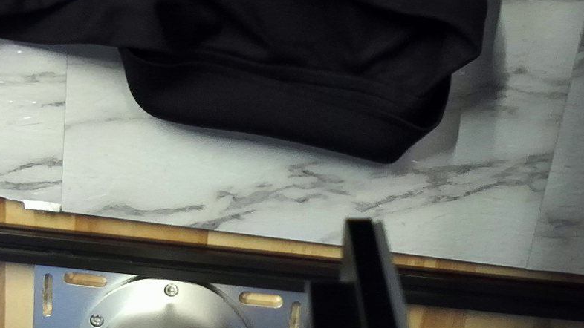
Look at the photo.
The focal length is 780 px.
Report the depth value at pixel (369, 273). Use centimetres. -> I'd estimate 12.4 cm.
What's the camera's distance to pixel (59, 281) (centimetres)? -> It's about 51.6 cm away.
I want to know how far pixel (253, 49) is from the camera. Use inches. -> 18.5 in.
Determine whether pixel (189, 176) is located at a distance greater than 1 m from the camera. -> no
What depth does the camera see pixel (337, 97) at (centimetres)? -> Maybe 46.1 cm.
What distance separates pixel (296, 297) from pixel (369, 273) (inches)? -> Somewhere around 15.7 in.
